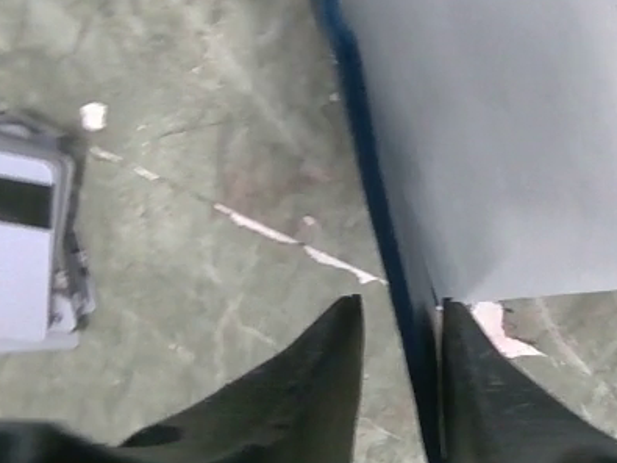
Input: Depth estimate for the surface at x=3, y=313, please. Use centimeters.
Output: approx. 19.4 centimeters
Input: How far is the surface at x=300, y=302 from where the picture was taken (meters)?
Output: approx. 0.207 meters
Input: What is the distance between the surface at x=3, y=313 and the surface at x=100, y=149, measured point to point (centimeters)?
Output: approx. 5.1 centimeters
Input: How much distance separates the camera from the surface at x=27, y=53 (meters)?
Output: approx. 0.175 meters
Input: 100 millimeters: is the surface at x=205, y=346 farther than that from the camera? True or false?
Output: true
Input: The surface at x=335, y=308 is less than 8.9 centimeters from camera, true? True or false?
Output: false
